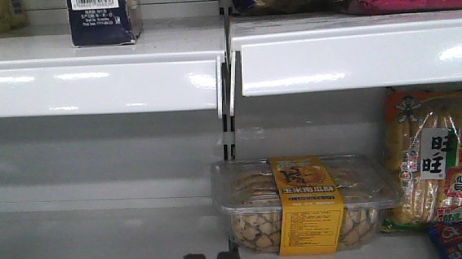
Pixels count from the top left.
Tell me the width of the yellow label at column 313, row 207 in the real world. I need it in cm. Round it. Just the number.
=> 7
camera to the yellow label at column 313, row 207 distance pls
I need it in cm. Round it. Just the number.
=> 49
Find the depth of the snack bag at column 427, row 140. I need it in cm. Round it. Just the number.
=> 55
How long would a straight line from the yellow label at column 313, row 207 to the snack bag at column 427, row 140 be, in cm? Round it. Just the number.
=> 20
